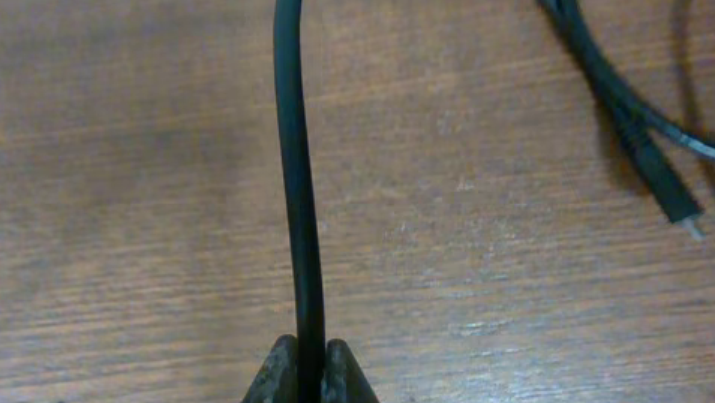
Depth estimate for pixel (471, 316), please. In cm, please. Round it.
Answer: I'd estimate 18 cm.
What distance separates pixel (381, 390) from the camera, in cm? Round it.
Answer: Roughly 18 cm.
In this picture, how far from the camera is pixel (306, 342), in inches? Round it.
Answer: Approximately 4 in.
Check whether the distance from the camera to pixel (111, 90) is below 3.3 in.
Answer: No
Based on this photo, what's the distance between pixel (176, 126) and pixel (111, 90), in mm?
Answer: Estimated: 30 mm.
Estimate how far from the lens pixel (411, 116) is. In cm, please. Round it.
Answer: Around 19 cm.
